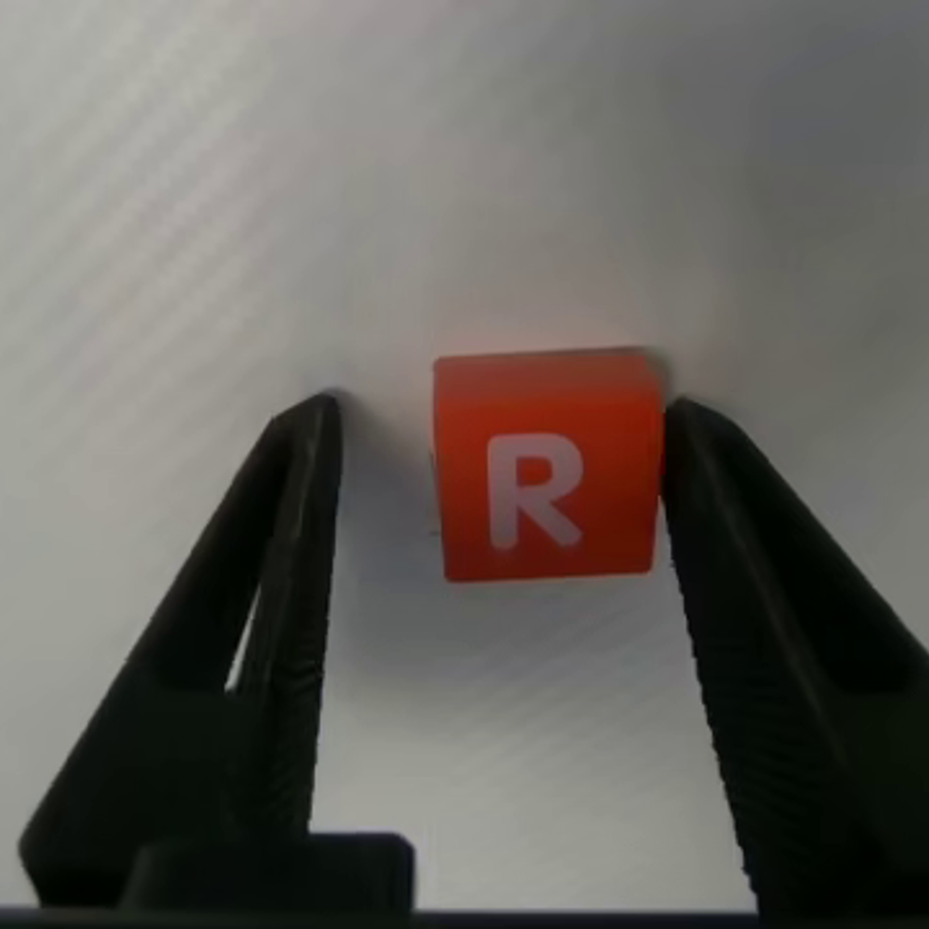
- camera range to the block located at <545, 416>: 106 millimetres
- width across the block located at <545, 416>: 29 millimetres
